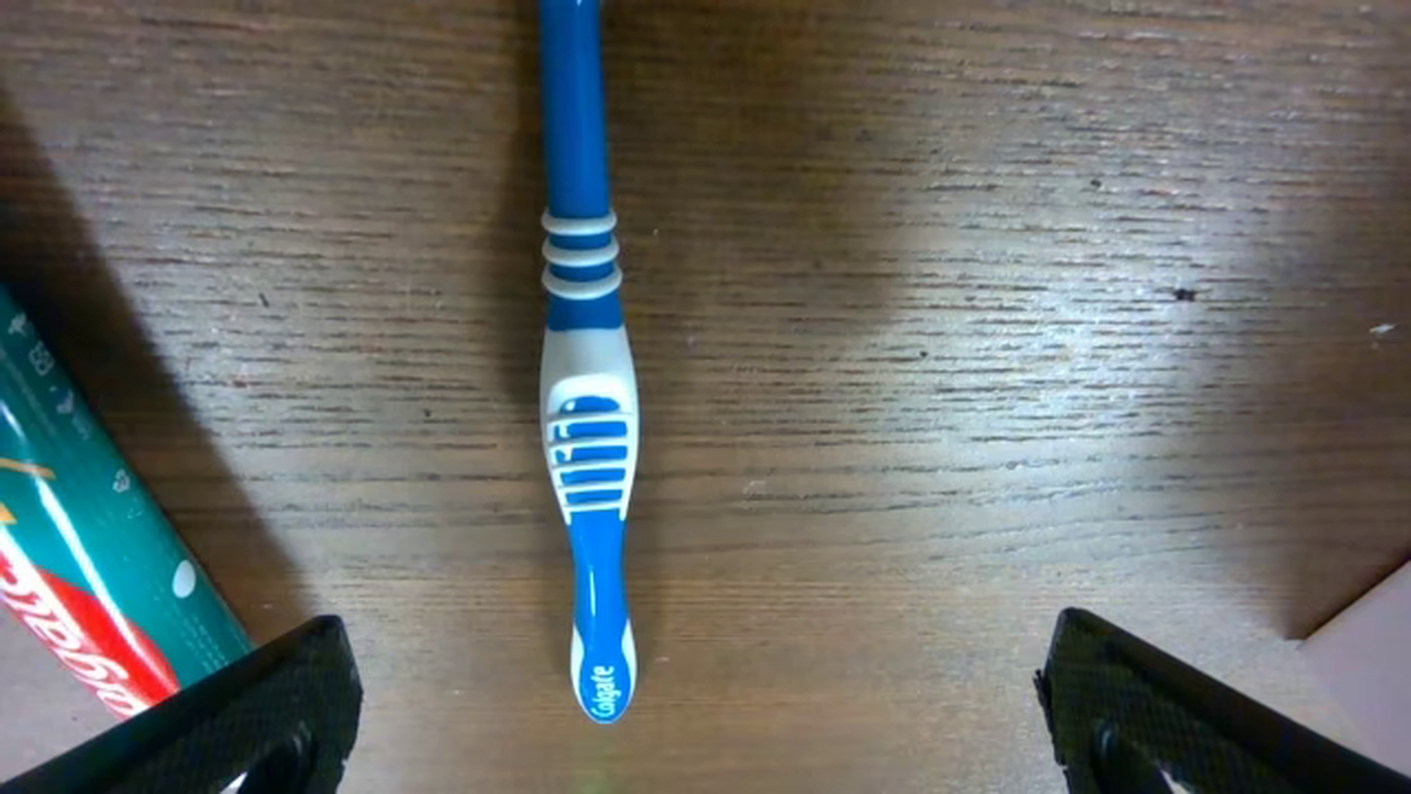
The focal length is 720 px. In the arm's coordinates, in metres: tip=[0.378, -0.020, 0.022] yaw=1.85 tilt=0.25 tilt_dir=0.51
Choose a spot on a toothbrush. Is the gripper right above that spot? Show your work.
Toothbrush: at (585, 371)
Going straight down, the gripper lands at: (692, 474)
Gap right in the picture: about -0.013 m
Gap up in the picture: about 0.033 m
Picture right, in the arm's axes = (cos(yaw), sin(yaw)) = (cos(1.85), sin(1.85)) = (-0.276, 0.961)
Picture up, in the arm's axes = (-sin(yaw), cos(yaw)) = (-0.961, -0.276)
Move = gap right * picture right + gap up * picture up = -0.013 * (-0.276, 0.961) + 0.033 * (-0.961, -0.276) = (-0.028, -0.022) m
Goal = tip + move = (0.378, -0.020) + (-0.028, -0.022) = (0.350, -0.042) m
Distance to move = sqrt((-0.028)^2 + (-0.022)^2) = 0.036 m
Lined up (within 0.02 m)? 0.036 >= 0.02, so no
